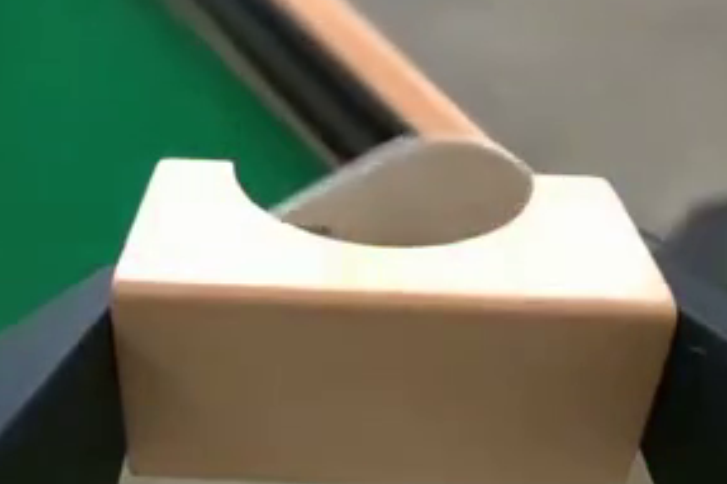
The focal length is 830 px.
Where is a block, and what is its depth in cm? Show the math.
Pixel: (404, 338)
Edges: (112, 305), (672, 320)
Apparent size = sqrt((672 - 112)^2 + (320 - 305)^2) = 560 px
Physical size ≈ 6.1 cm
Depth = focal length * physical size / apparent size = 830 * 6.1 / 560 = 9.0 cm
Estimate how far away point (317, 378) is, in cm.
9.5
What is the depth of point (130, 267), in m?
0.091
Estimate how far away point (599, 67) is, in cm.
124.2
